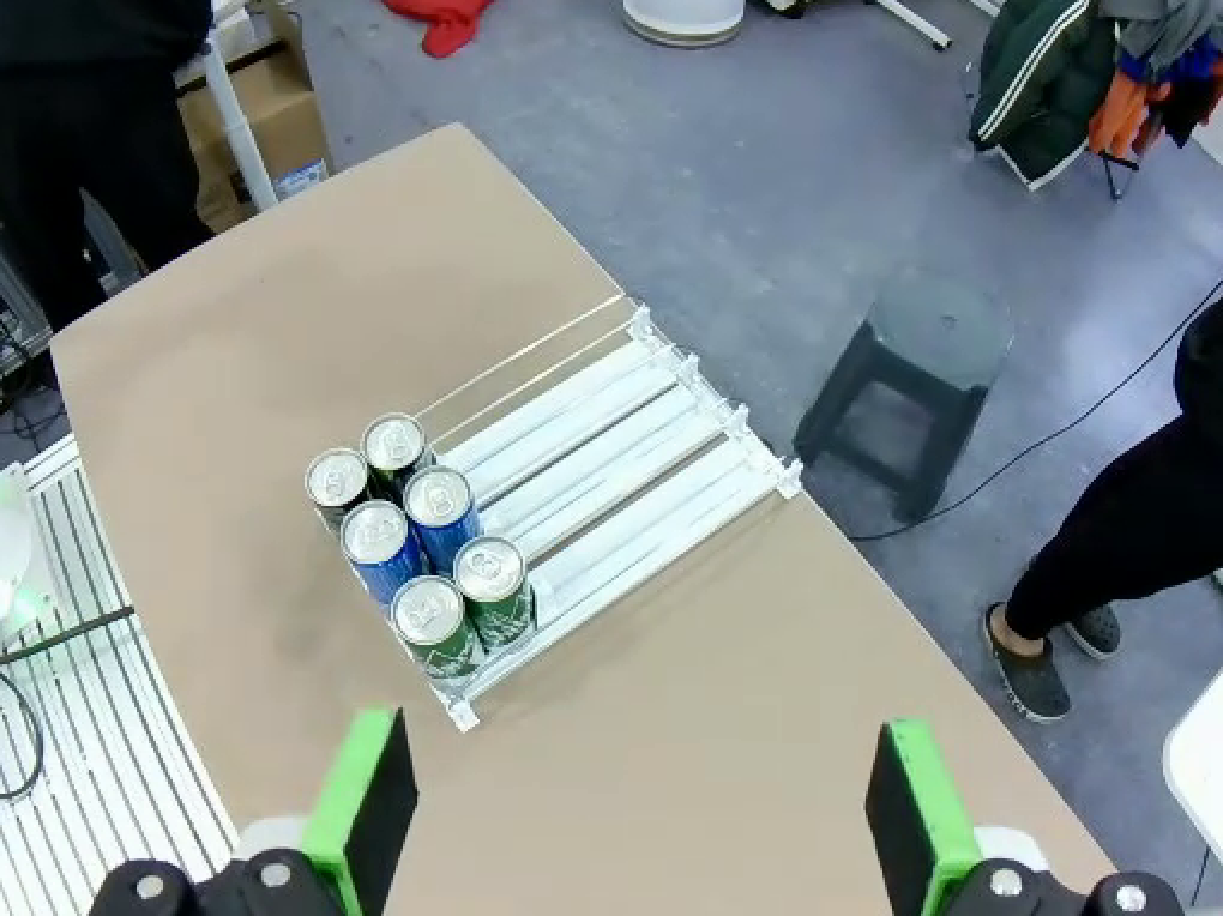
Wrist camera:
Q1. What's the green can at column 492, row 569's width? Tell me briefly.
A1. Something like 0.046 metres.

